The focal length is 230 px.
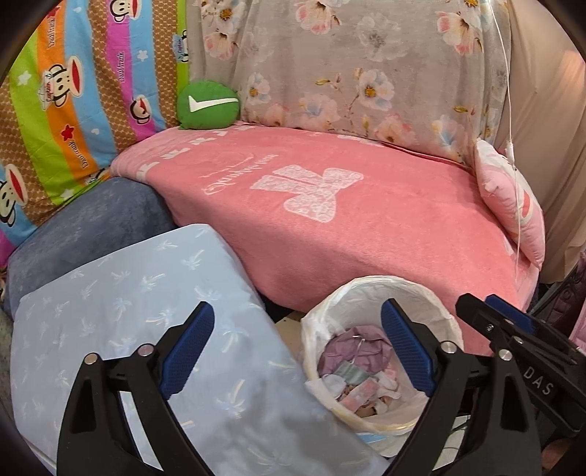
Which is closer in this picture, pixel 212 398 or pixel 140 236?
pixel 212 398

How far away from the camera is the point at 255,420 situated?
194 mm

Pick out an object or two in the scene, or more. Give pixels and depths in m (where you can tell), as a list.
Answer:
- blue-grey cushion (84, 226)
- pink pillow (512, 200)
- pink blanket (330, 219): 0.430 m
- green round cushion (207, 105): 0.951 m
- white-lined trash bin (429, 296): 0.322 m
- light blue pillow (127, 311): 0.284 m

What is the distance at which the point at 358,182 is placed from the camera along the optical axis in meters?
0.56

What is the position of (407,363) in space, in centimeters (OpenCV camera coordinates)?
(4.7, 5.4, 7.8)

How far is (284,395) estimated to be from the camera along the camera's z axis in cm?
22.2

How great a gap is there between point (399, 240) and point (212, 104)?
3.625 feet

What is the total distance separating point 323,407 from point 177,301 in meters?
0.27

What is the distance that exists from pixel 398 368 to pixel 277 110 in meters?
1.13

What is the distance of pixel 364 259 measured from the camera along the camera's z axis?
0.38m

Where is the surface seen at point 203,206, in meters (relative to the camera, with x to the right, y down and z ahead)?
(-0.232, -0.080, 0.511)

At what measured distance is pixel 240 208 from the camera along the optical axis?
0.46m

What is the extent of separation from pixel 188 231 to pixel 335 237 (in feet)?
1.02

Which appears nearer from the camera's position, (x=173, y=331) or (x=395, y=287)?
(x=173, y=331)

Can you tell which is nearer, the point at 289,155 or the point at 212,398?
the point at 212,398

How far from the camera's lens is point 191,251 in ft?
1.34

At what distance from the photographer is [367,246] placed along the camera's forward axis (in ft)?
1.24

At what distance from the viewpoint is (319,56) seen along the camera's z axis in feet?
2.30
